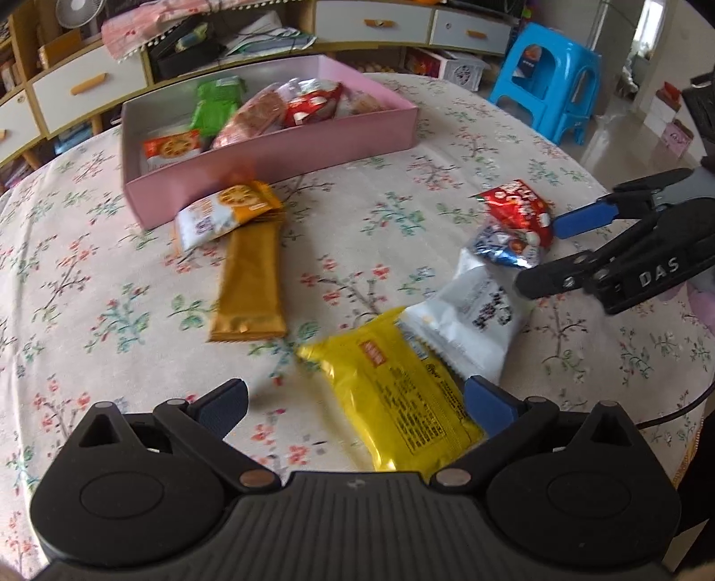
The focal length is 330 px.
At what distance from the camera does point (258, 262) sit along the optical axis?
185 millimetres

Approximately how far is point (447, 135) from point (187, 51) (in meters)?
0.87

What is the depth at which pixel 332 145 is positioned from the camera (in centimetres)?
24.8

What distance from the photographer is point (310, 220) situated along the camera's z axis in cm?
22.7

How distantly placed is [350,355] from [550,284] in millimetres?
116

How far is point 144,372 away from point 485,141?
1.268 ft

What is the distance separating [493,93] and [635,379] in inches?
55.27

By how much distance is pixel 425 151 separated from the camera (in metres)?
0.29

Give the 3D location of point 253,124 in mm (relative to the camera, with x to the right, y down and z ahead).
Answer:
(-76, -136, 218)

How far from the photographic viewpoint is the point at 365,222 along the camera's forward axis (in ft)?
0.76

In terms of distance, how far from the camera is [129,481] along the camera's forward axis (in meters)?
0.05

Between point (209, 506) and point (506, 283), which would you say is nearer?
point (209, 506)

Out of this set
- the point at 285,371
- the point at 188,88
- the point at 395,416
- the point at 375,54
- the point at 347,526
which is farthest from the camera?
the point at 375,54

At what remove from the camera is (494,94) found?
1.12 metres

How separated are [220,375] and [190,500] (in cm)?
11.9

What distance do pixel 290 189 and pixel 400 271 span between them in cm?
10.9

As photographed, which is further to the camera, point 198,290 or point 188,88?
point 188,88

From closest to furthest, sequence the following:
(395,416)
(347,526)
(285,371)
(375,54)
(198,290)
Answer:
(347,526) → (395,416) → (285,371) → (198,290) → (375,54)

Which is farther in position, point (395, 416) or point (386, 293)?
point (386, 293)

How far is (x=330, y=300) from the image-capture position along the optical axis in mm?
192

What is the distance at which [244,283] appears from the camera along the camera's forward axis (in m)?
0.18

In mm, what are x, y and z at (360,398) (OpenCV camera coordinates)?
(3, 41, 140)

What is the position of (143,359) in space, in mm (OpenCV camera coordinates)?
(-119, 31, 159)
